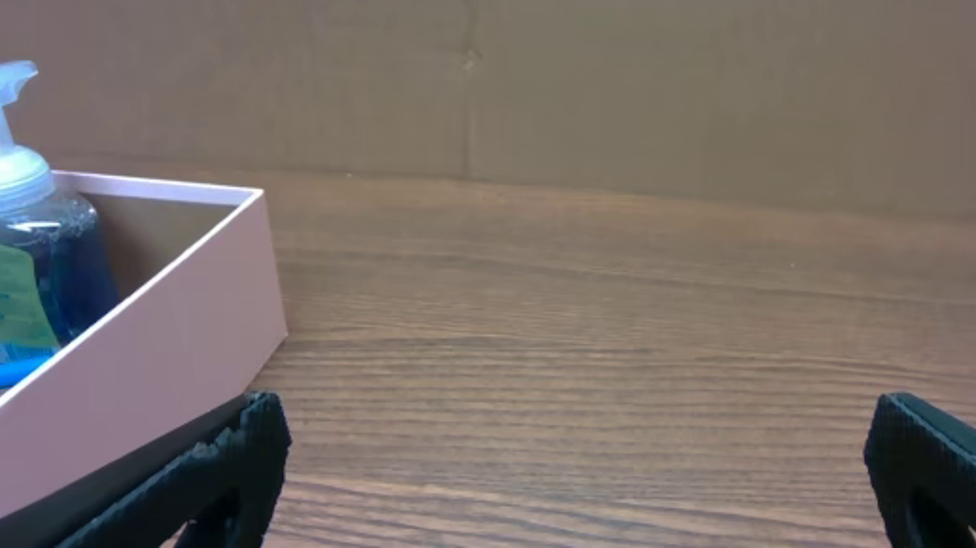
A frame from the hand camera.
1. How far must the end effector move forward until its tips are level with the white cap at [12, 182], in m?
0.200
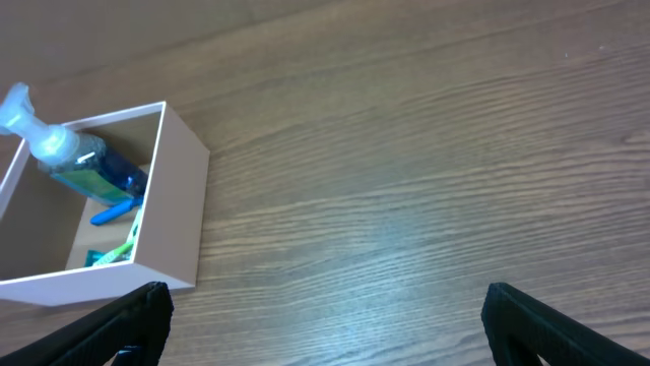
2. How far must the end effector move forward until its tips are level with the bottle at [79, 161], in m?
0.255
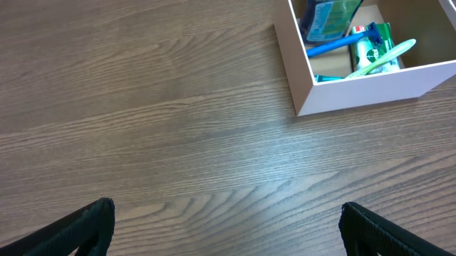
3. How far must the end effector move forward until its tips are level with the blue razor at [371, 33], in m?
0.303
